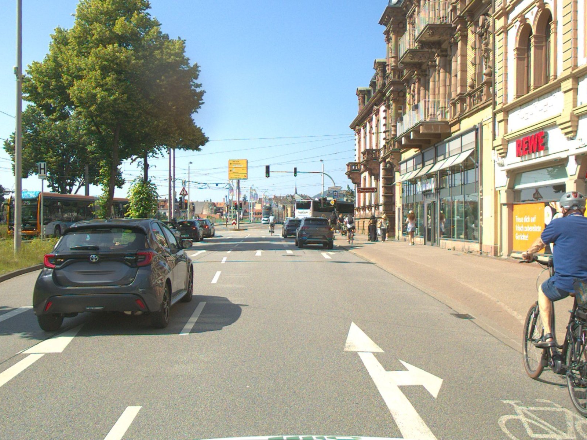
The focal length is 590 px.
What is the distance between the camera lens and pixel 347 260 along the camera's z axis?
2082 cm

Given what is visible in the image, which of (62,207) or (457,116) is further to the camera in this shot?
(62,207)

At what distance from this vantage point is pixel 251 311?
9403mm

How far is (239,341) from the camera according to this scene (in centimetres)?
725

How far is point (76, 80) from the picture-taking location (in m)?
27.9

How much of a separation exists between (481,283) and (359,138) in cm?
4369

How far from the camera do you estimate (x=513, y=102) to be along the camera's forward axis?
1988 cm

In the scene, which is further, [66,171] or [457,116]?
[66,171]

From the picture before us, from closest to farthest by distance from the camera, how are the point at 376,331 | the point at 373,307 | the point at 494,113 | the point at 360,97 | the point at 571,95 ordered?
1. the point at 376,331
2. the point at 373,307
3. the point at 571,95
4. the point at 494,113
5. the point at 360,97

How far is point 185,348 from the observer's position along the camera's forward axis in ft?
23.4

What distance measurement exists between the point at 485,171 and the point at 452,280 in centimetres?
959

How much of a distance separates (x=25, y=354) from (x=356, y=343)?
3909mm

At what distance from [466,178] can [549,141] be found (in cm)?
727

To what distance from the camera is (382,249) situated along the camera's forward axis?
2677 centimetres

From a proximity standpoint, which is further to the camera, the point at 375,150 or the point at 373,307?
the point at 375,150

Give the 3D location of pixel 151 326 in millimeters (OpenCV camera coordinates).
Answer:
(-1786, 1279, 7443)

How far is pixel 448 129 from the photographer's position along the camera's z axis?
1062 inches

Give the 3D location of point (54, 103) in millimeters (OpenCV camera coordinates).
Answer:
(-11993, -5581, 29530)

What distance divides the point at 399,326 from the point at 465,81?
772 inches

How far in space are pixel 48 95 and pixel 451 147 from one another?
18.6m

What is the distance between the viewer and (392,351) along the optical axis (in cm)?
701

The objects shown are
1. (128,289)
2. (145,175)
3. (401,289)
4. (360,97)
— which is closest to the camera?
(128,289)

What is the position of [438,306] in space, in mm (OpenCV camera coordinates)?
(2617, 1485, 10757)
